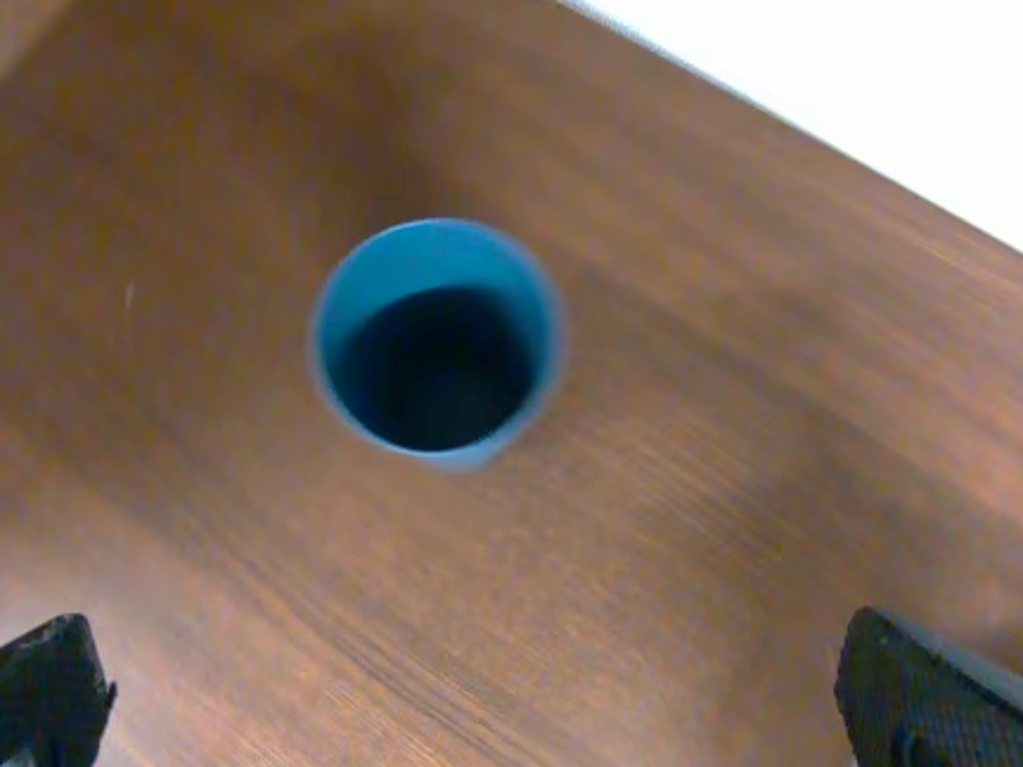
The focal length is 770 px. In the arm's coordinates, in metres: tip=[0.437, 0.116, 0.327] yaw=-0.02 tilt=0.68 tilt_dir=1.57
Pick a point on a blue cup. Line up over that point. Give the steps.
Blue cup: pixel (439, 311)
Spot straight below the gripper: (483, 579)
Gap right in the image ≈ -0.024 m
Gap up in the image ≈ 0.133 m
Image right, in the arm's axes = (cos(yaw), sin(yaw)) = (cos(-0.02), sin(-0.02)) = (1.000, -0.020)
Image up, in the arm's axes = (-sin(yaw), cos(yaw)) = (0.020, 1.000)
Move = gap right * image right + gap up * image up = -0.024 * (1.000, -0.020) + 0.133 * (0.020, 1.000) = (-0.021, 0.133) m
New position = tip + move = (0.437, 0.116) + (-0.021, 0.133) = (0.416, 0.249) m
Length of the move = sqrt((-0.021)^2 + 0.133^2) = 0.135 m
Already lined up (within 0.02 m)? 0.135 >= 0.02, so no
